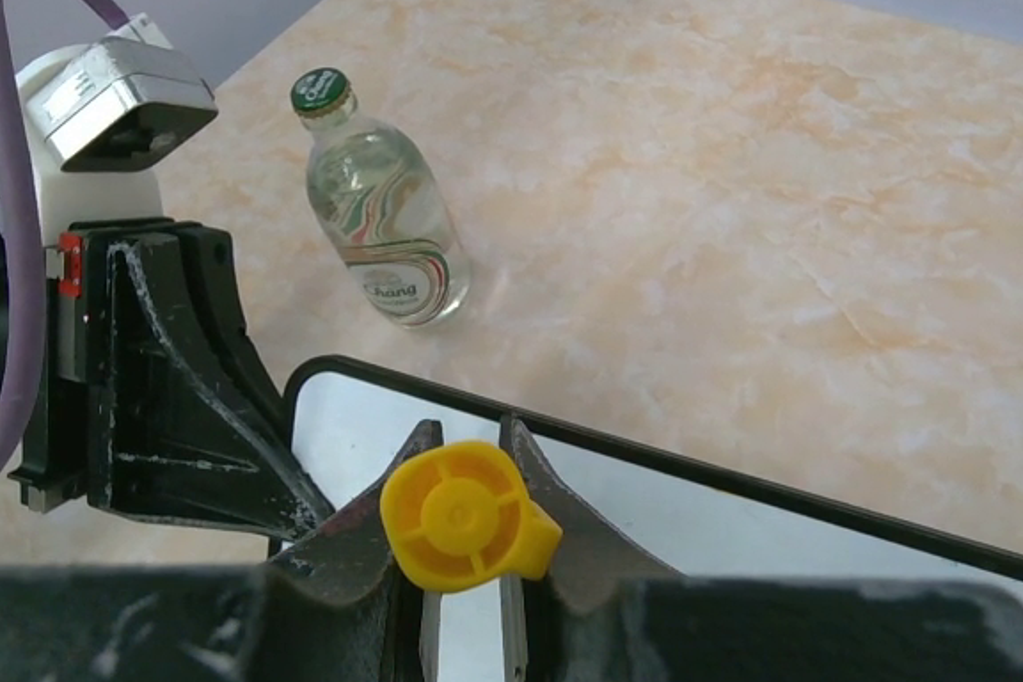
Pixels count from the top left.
lens-to-yellow marker distance:
8 centimetres
dist the bottle at (373,192) to the yellow marker at (464,523):
28 centimetres
the bottle span across:
6 centimetres
camera depth of the bottle:
34 centimetres
